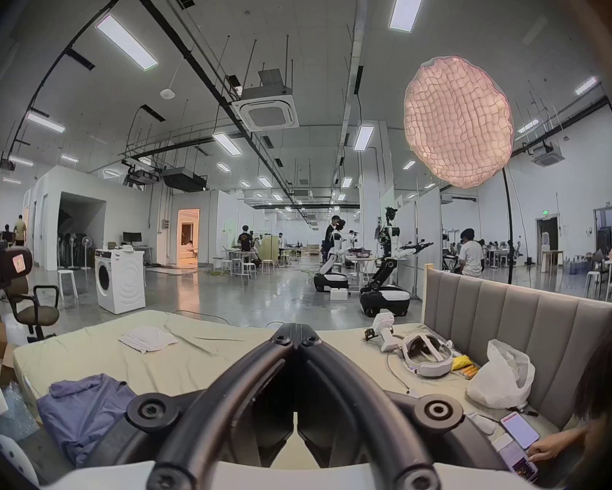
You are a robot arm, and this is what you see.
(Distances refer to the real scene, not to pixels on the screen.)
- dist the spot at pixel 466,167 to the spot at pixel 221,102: 395.6 centimetres.
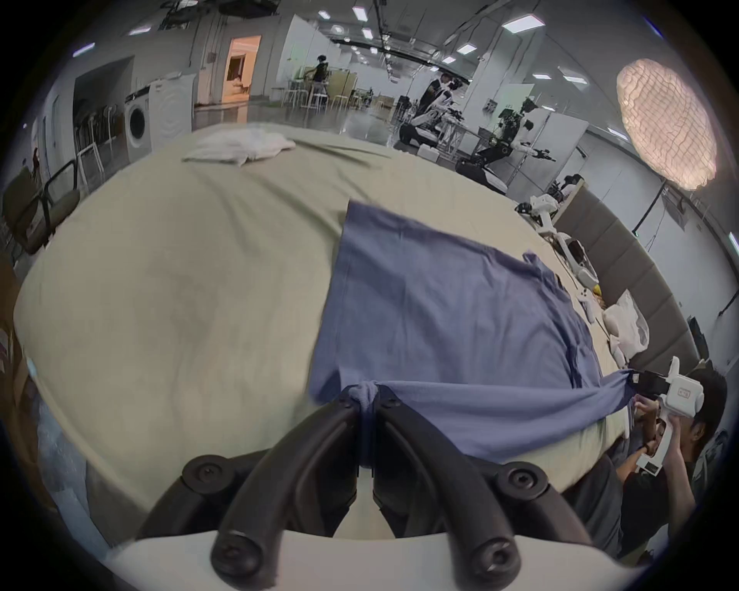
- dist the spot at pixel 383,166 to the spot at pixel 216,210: 50.5 centimetres.
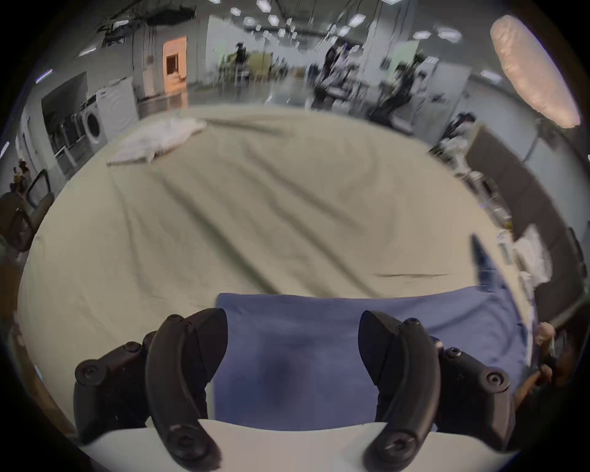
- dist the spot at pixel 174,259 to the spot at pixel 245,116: 51.6 centimetres.
